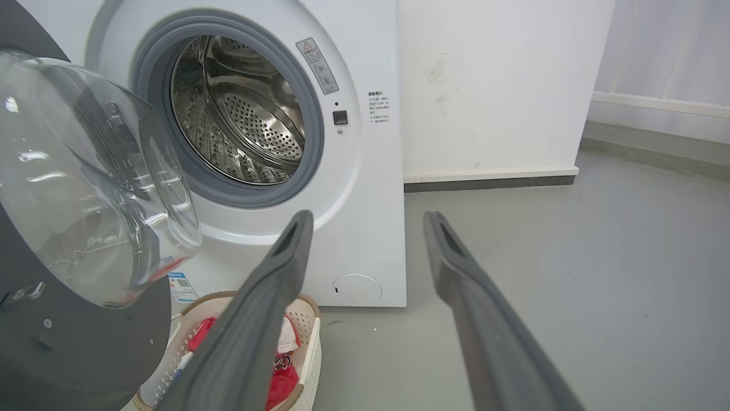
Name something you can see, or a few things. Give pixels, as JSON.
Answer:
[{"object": "clear glass bowl", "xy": [85, 171]}, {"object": "basket", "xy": [311, 319]}]

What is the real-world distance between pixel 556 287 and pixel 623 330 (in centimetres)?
15.4

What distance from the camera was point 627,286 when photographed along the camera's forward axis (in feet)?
2.231

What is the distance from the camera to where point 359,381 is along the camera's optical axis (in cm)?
56.5

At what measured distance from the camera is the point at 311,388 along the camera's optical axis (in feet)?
1.550

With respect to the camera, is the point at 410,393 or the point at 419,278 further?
the point at 419,278

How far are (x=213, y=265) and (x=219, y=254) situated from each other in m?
0.045

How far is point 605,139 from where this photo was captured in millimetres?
1350

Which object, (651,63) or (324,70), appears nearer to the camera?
(324,70)

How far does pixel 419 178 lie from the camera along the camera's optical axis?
1129 mm

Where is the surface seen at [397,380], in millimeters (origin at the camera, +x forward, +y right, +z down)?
(557, 70, 356)

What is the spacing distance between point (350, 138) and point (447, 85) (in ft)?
2.102

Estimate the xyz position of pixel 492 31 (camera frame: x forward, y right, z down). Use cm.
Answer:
(86.1, 40.5, -53.6)

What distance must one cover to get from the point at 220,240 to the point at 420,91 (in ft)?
2.563

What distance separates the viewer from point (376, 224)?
54.1 cm

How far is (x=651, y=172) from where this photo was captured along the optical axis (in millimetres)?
1107

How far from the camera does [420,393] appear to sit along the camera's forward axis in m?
0.534

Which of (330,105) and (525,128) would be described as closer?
(330,105)
